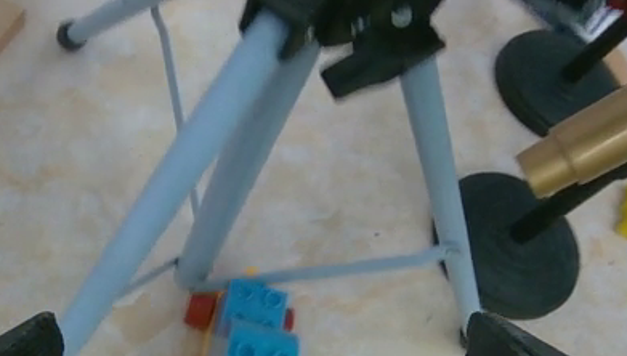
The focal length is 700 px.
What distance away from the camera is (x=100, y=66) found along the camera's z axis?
0.476 meters

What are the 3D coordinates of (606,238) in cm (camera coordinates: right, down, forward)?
(22.5, 4.7, 54.9)

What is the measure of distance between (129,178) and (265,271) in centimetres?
10.6

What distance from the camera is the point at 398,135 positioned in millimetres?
533

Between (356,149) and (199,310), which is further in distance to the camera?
(356,149)

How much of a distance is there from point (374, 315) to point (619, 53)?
0.366 meters

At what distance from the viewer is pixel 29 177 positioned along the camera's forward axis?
1.376 ft

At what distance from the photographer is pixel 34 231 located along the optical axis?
0.403 m

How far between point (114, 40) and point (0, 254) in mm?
179

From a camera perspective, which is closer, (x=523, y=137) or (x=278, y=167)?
(x=278, y=167)

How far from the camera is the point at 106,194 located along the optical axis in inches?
16.96

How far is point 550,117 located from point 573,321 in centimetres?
16.8

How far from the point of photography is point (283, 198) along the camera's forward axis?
47.2cm

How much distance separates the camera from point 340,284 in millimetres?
454

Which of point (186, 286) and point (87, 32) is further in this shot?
point (87, 32)

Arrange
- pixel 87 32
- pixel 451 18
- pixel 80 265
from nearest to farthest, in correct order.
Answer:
1. pixel 80 265
2. pixel 87 32
3. pixel 451 18

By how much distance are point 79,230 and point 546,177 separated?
26.6cm

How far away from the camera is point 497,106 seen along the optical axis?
1.908 feet

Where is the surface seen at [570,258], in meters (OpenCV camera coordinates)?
(0.182, 0.059, 0.504)

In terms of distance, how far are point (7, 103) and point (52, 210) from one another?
8.3cm

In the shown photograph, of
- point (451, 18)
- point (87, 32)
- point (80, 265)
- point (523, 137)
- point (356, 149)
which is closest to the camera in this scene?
point (80, 265)

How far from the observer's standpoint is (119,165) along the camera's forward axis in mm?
443

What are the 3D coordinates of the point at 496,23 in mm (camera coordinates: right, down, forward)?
(158, -134, 633)
